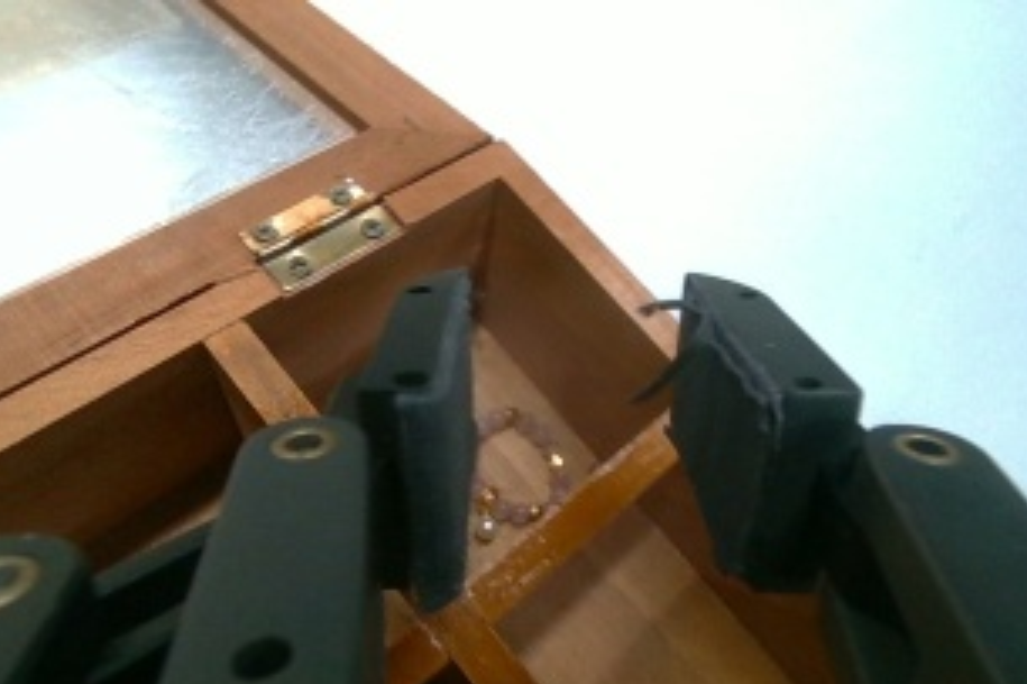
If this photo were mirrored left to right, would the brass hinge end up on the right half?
yes
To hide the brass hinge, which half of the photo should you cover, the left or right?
left
